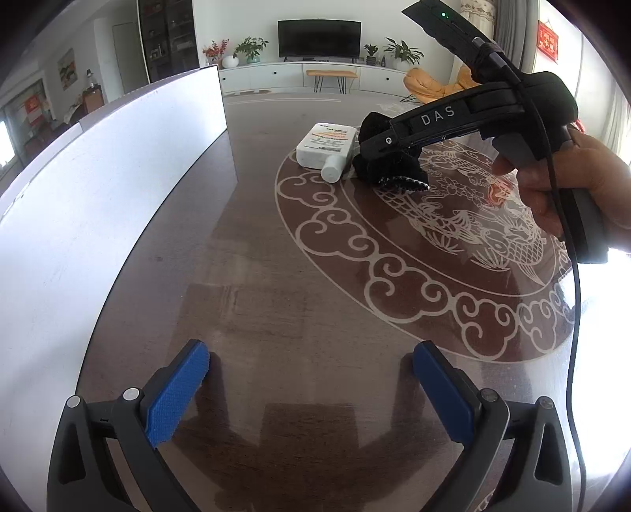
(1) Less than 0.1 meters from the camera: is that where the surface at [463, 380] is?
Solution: Yes
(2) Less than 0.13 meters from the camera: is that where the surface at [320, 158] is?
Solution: No
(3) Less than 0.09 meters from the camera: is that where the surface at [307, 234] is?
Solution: No
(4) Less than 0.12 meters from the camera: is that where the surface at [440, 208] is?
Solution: No
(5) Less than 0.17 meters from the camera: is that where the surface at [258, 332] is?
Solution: Yes
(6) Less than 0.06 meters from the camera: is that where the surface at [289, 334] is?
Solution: No
